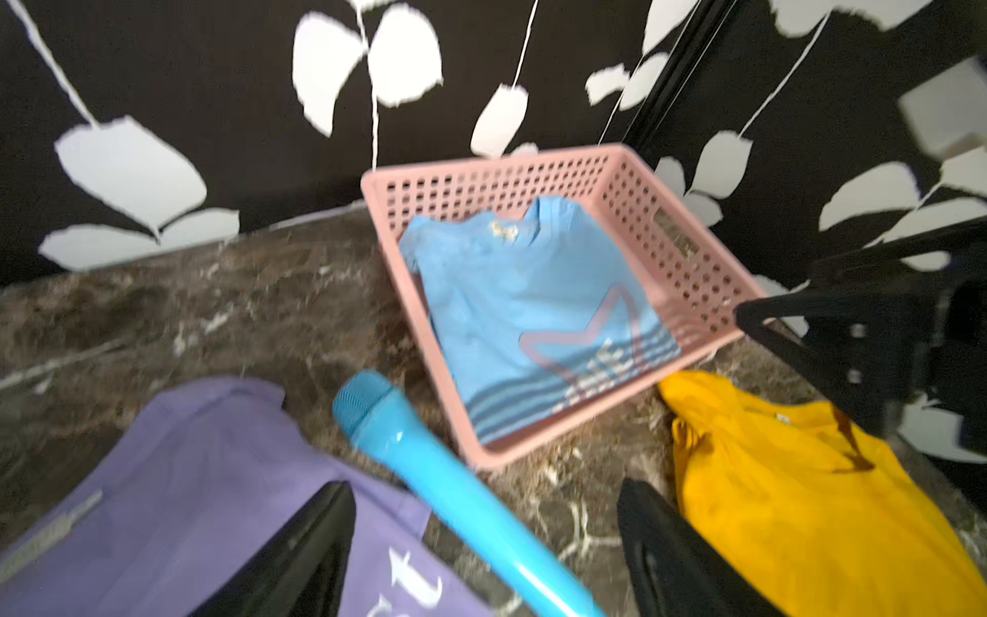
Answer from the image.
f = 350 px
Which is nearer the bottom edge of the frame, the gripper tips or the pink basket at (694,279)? the gripper tips
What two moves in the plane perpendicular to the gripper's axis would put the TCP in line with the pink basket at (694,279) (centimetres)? right 23, down 6
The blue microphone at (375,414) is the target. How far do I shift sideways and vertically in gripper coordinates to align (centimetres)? left 8, down 9
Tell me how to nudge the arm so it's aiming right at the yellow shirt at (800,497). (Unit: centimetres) right 28, down 20
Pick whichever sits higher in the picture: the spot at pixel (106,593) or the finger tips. the finger tips
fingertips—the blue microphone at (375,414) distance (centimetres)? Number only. 17
